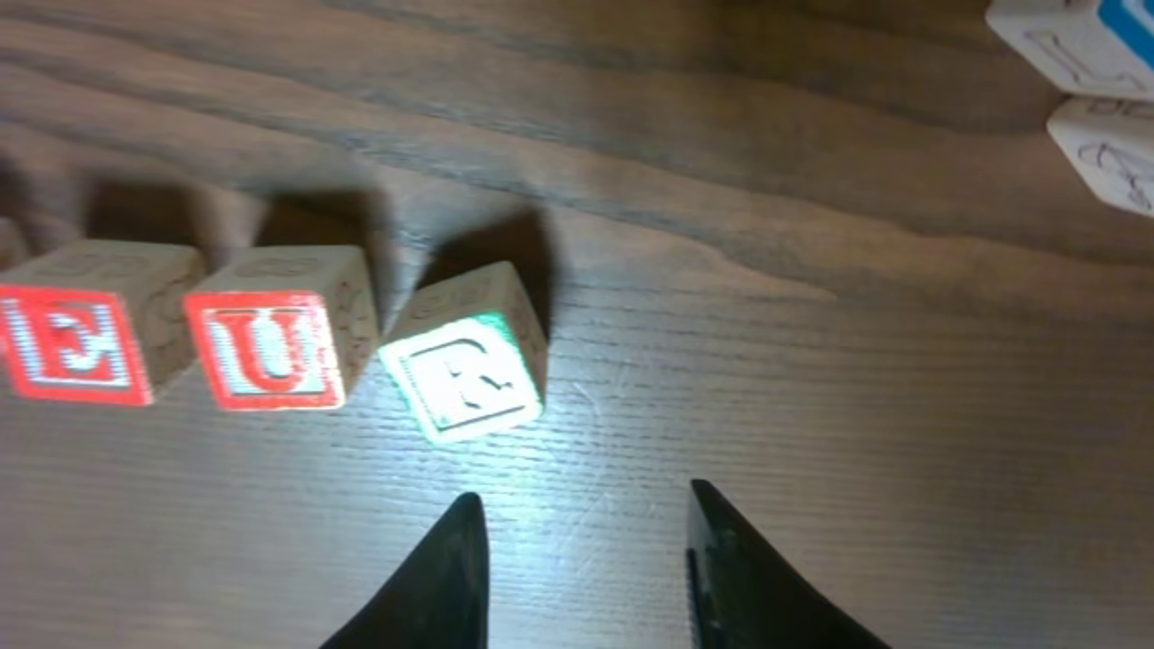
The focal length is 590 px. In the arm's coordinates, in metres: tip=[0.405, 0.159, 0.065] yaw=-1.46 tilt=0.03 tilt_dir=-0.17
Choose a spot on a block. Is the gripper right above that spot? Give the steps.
Block: pixel (462, 352)
Spot straight below the gripper: (570, 343)
Error right in the image ≈ -0.024 m
Error up in the image ≈ 0.012 m
Image right, in the arm's axes = (cos(yaw), sin(yaw)) = (cos(-1.46), sin(-1.46)) = (0.111, -0.994)
Image up, in the arm's axes = (-sin(yaw), cos(yaw)) = (0.994, 0.111)
Move = error right × image right + error up × image up = -0.024 × (0.111, -0.994) + 0.012 × (0.994, 0.111) = (0.009, 0.025) m
Target = tip + move = (0.405, 0.159) + (0.009, 0.025) = (0.414, 0.184) m
Length of the move = √(0.009² + 0.025²) = 0.027 m
Lined up (within 0.02 m)? 0.027 ≥ 0.02, so no
